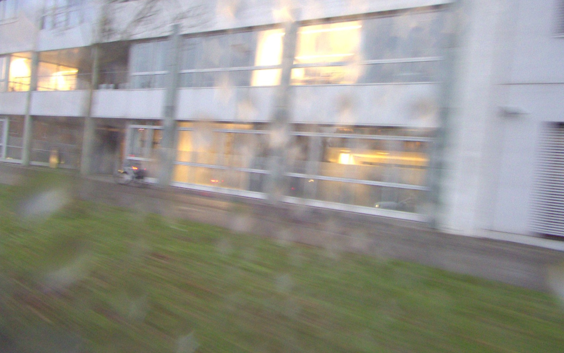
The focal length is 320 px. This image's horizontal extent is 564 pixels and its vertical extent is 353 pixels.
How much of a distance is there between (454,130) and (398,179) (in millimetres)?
2091

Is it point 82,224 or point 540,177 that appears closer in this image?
point 82,224

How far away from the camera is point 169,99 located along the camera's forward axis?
14073mm

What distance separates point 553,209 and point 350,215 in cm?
535

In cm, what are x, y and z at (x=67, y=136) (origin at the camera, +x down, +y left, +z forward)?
(-305, 1703, 2607)

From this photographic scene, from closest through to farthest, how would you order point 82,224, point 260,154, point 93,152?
point 82,224
point 260,154
point 93,152

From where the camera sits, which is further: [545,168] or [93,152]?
[93,152]

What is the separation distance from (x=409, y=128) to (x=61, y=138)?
26348mm

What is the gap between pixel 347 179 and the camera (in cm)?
1091

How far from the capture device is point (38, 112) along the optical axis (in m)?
18.4

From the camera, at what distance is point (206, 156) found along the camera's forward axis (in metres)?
13.5

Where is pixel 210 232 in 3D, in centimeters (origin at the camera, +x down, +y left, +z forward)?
(99, 131, 589)

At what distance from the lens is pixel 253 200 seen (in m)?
12.1

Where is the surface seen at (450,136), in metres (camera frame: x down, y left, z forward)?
(-1.10, -4.86, 9.31)

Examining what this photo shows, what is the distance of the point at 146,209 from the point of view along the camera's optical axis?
308 inches

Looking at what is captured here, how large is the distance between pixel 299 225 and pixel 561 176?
7.00 metres

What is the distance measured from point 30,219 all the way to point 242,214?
4.45 meters

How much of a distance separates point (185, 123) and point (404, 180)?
959cm

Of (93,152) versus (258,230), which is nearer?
(258,230)

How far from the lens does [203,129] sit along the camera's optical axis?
1363 centimetres

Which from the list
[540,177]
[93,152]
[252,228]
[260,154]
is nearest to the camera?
[252,228]

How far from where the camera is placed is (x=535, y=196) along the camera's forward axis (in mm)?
8444

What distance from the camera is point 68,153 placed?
21.3 meters
